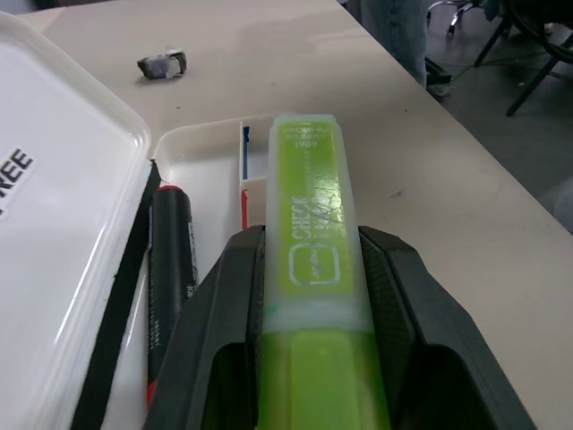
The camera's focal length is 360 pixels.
1. how far away is the small grey scrap seen at 160,64 from the lime-green highlighter seen at 310,234
(in inches)
10.2 inches
2. depth of the lime-green highlighter seen at 310,234
(in inches)
3.8 inches
3. Is the small grey scrap seen at 160,64 nearer the camera than the point at 512,362 is? Reply YES or NO.
NO
